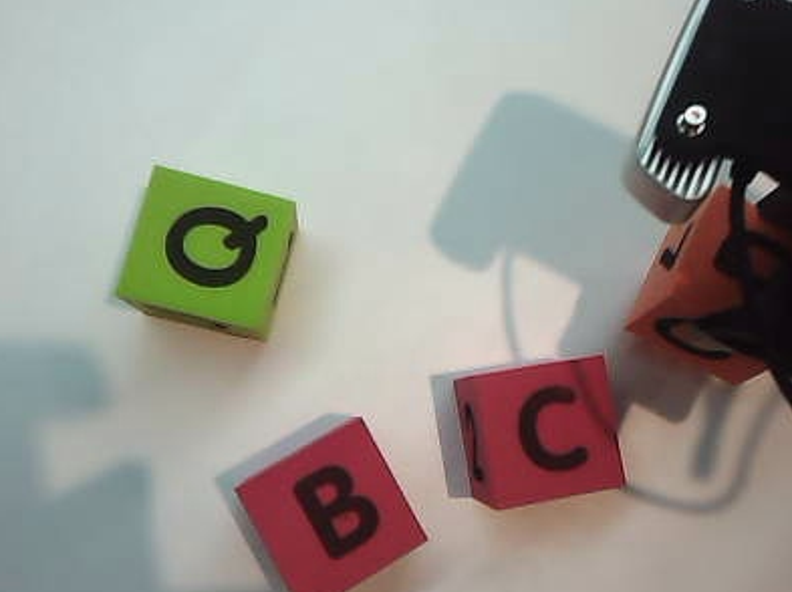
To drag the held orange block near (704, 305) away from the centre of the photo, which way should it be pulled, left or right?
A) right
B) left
A
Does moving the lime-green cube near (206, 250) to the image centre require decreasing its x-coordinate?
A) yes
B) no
B
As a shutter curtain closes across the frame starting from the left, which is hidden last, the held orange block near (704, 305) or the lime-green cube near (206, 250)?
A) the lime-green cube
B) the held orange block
B
